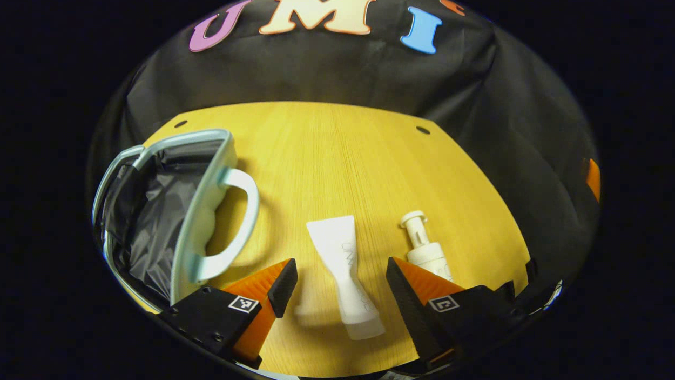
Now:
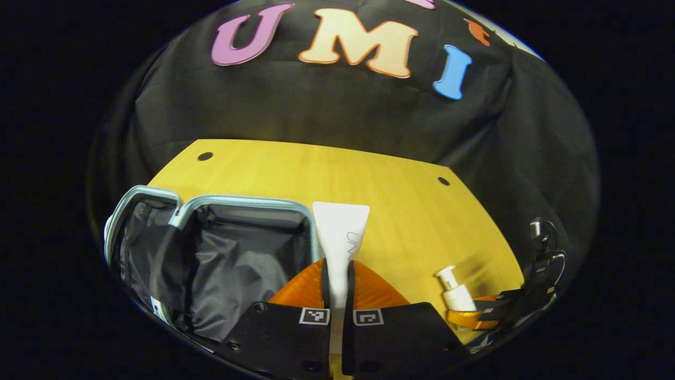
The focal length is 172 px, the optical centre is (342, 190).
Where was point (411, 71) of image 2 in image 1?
[372, 27]
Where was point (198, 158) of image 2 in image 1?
[175, 126]
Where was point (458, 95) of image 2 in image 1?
[431, 49]
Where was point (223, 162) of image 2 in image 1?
[194, 125]
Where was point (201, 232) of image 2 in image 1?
[156, 175]
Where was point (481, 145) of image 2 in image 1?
[469, 101]
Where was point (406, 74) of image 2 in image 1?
[366, 31]
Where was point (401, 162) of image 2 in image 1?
[375, 116]
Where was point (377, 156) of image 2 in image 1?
[348, 110]
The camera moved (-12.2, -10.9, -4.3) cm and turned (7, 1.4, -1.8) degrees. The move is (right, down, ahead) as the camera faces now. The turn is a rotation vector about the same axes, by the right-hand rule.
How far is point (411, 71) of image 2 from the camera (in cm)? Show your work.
Match in image 1: (372, 27)
Lens distortion: too large to triangulate
Depth by eye ≈ 39.6 cm
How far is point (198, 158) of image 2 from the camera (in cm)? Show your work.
Match in image 1: (175, 126)
Lens distortion: too large to triangulate
Depth by eye ≈ 41.3 cm
